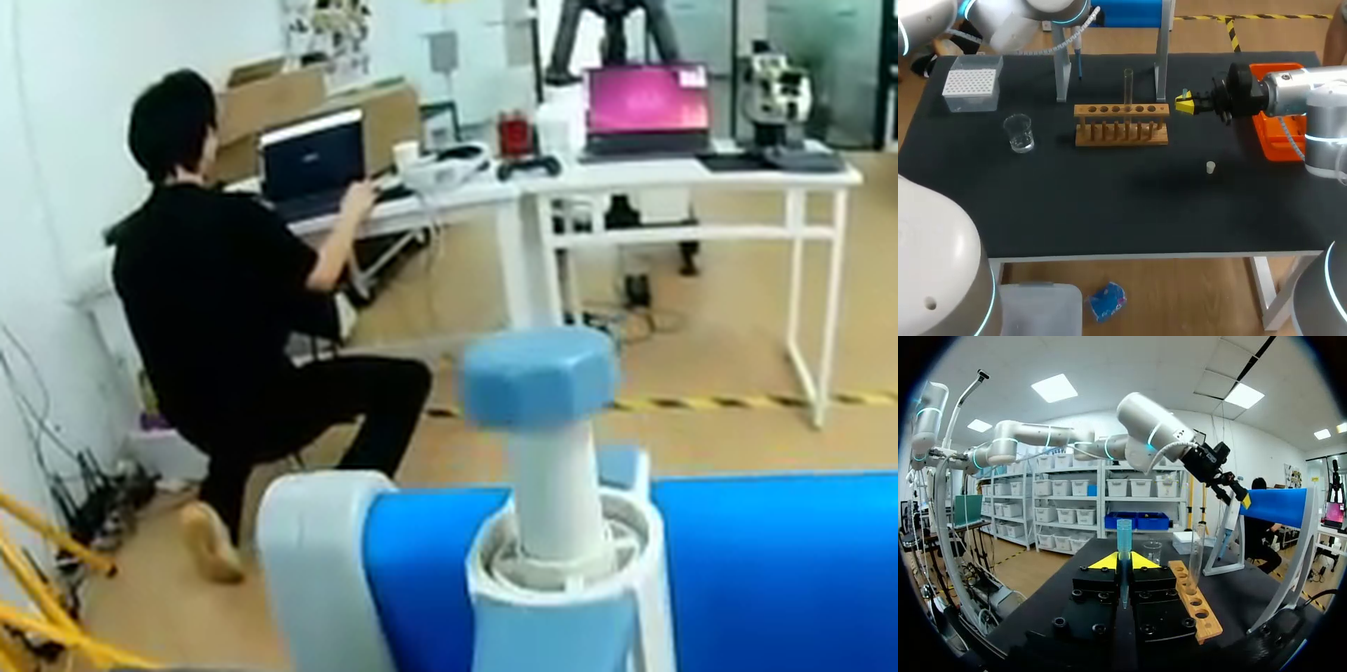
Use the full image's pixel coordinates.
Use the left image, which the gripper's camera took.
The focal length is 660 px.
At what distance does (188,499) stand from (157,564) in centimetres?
29.7

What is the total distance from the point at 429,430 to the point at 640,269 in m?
1.34

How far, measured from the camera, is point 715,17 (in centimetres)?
471.4

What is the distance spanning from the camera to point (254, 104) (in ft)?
9.84

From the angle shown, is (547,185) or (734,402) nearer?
(547,185)

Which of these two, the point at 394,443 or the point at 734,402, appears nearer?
the point at 394,443

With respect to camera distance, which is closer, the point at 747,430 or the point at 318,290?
the point at 318,290

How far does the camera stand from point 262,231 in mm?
1353

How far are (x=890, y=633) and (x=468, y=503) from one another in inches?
2.96

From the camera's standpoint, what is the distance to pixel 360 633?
107mm

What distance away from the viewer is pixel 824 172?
1.34 meters

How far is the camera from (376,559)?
0.11 m

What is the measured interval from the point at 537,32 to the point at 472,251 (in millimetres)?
2676

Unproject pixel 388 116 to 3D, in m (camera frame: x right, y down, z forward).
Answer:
(-0.373, -1.103, 3.240)

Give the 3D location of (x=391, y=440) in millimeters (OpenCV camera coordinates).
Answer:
(-136, 232, 1525)

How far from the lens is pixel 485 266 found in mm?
3330

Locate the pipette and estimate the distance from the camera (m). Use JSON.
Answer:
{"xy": [569, 654], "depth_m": 0.062}

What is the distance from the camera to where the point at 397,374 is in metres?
1.56
